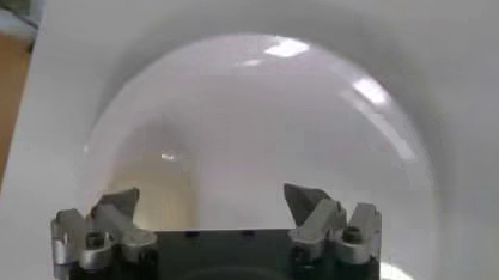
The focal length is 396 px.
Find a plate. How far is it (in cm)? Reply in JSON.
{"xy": [296, 123], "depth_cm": 36.1}
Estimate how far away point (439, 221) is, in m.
0.35
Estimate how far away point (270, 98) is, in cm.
36.2
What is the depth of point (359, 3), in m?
0.36
